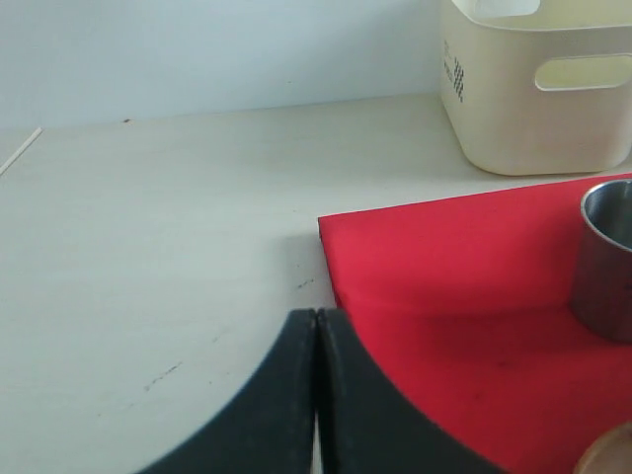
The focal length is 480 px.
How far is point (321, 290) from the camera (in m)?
0.371
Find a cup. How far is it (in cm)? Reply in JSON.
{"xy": [604, 258], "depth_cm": 27.5}
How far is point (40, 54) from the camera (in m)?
0.617
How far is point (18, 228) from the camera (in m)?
0.481
